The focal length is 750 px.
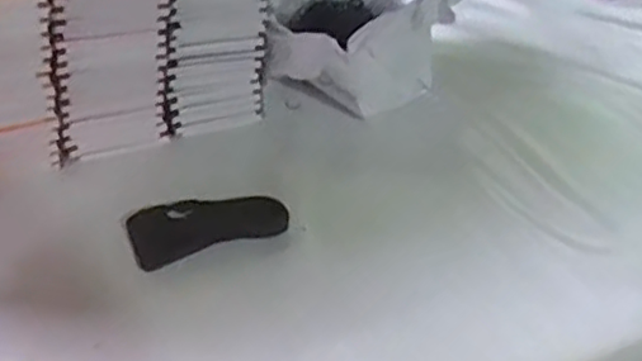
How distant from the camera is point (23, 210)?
59.0cm

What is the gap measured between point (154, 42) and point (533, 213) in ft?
1.123

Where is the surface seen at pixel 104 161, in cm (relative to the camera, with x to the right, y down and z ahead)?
(-18.6, -1.6, 63.2)

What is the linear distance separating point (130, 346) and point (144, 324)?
1.8 centimetres

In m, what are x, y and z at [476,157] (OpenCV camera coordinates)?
(0.138, -0.019, 0.692)

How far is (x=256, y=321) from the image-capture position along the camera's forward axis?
0.504 meters

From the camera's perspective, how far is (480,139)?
2.344 ft

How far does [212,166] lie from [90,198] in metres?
0.112

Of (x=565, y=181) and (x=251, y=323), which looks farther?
(x=565, y=181)

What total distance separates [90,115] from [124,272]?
15.2 cm

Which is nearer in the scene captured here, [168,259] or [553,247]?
[168,259]

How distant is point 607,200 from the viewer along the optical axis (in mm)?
674

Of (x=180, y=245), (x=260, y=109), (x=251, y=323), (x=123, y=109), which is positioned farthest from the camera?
(x=260, y=109)

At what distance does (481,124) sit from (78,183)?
379 millimetres

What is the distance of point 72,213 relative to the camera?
0.614m

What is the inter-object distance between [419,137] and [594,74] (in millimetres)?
248

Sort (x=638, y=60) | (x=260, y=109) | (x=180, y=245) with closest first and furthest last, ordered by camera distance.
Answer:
(x=180, y=245), (x=260, y=109), (x=638, y=60)

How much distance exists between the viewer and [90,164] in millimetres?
625

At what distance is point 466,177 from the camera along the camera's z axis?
2.194 ft

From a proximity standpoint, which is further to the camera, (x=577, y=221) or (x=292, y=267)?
(x=577, y=221)

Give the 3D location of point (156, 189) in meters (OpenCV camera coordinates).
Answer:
(-0.147, 0.008, 0.662)

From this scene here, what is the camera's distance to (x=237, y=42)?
660 mm

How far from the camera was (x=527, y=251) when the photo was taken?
0.608 m
